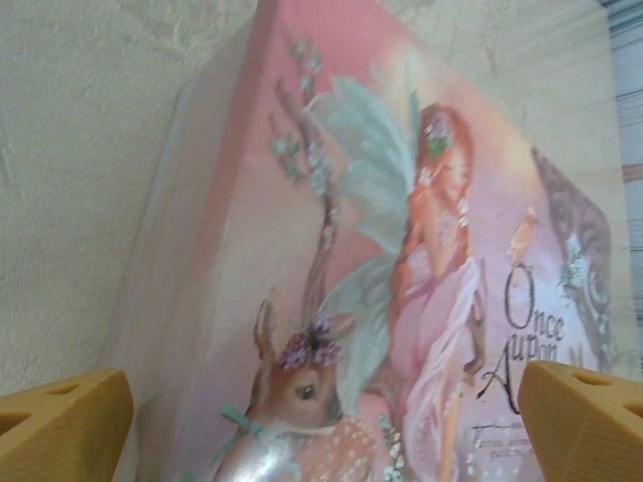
far object point (57, 184) vs point (584, 375)	Point (57, 184).
point (595, 197) z-depth	478 millimeters.
point (48, 358) distance from lens	132 millimeters.
measured depth of point (619, 58)	598 millimeters.
point (465, 125) range from camera	144 millimeters.
point (534, 368) depth from viewpoint	87 millimeters.
range point (465, 125) to point (534, 368)	91 millimeters.
